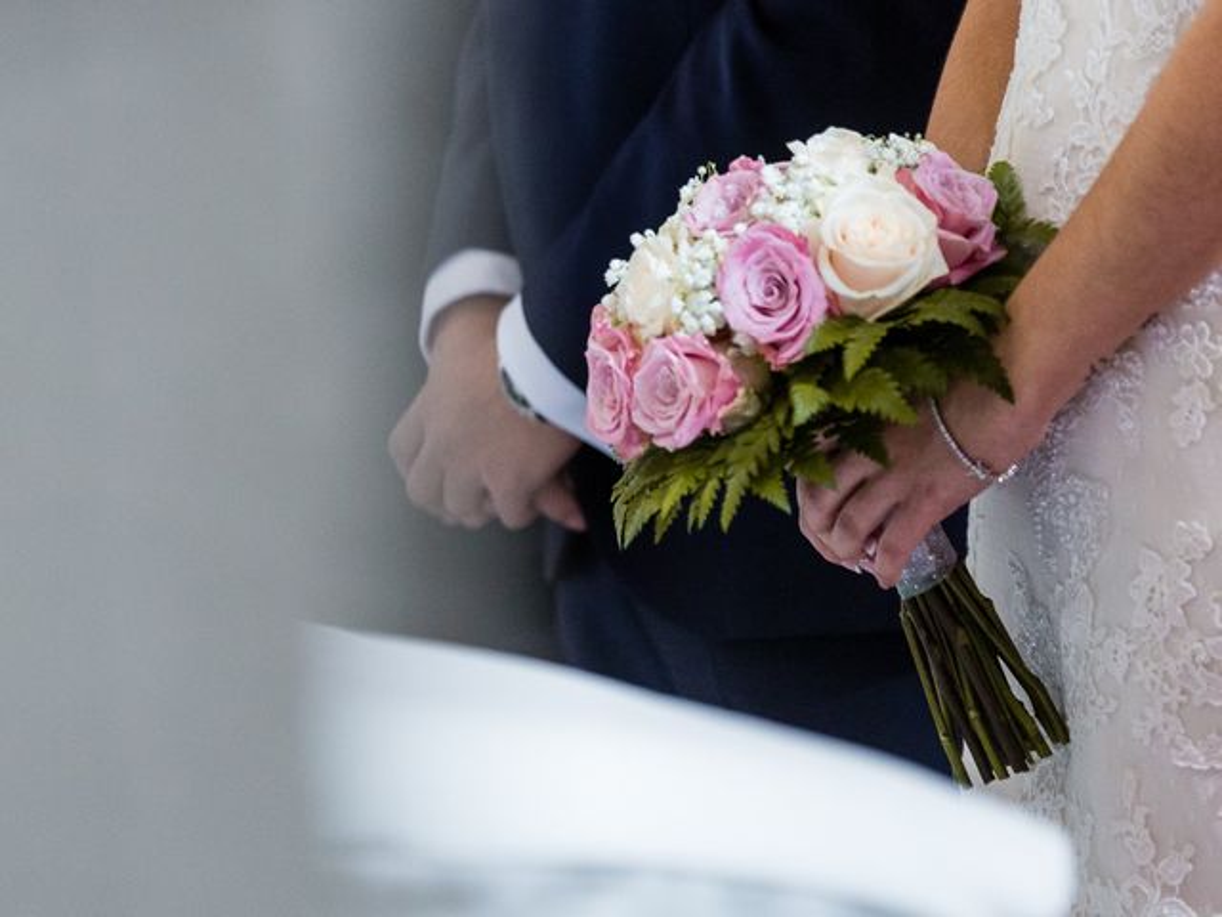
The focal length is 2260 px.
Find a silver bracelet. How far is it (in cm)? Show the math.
Location: (965, 457)
Endpoints: (930, 413), (1005, 482)
Apparent size = √((1005 − 930)² + (482 − 413)²) = 102 px
Real size ≈ 4.7 cm
Depth = focal length × real size / apparent size = 2260 × 4.7 / 102 = 104.1 cm
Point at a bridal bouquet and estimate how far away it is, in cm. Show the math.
Location: (821, 375)
Endpoints: (736, 163), (988, 776)
Apparent size = √((988 − 736)² + (776 − 163)²) = 663 px
Real size ≈ 30.6 cm
Depth = focal length × real size / apparent size = 2260 × 30.6 / 663 = 104.3 cm
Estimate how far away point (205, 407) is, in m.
0.595
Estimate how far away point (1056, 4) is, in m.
1.060
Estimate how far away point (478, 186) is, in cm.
151.3
